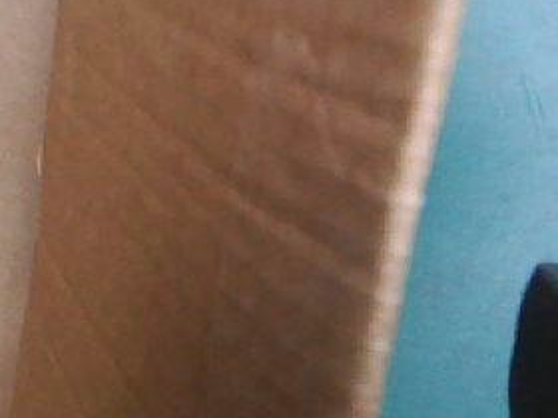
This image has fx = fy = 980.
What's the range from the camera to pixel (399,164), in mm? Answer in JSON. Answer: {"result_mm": 83}
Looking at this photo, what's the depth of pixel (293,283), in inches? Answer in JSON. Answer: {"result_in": 3.8}
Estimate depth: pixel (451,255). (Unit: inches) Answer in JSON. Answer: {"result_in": 7.9}
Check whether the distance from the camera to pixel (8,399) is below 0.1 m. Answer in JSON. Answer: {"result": false}
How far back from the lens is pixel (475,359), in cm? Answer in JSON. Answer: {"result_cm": 20.6}
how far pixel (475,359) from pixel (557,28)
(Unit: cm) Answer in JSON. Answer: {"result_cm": 6.7}
